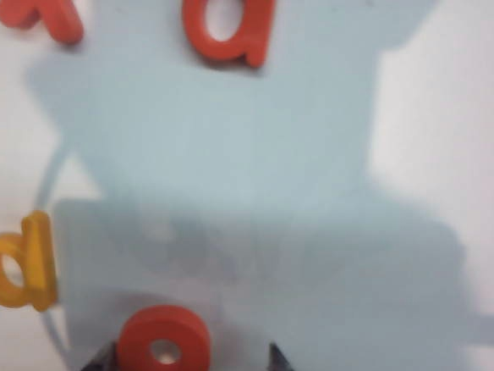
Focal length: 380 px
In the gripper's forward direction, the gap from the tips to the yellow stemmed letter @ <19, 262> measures 27 mm.
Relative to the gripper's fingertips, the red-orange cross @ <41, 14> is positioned 37 mm left, 71 mm up and 40 mm forward.
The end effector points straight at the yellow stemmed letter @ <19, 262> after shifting 55 mm left and 5 mm up.
